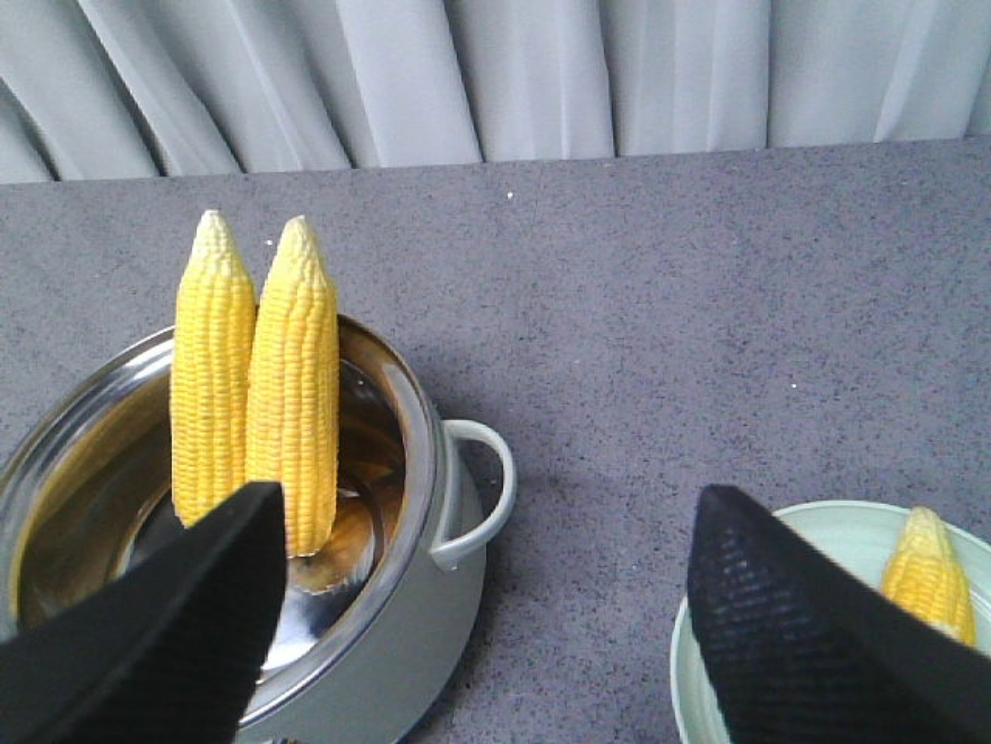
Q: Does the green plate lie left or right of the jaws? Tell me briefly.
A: Right, as far as I can tell.
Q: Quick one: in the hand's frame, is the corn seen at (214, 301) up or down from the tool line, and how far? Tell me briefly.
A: It's 5.0 cm down.
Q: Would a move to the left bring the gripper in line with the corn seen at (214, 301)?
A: Yes
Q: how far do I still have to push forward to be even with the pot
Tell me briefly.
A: 16.3 cm more.
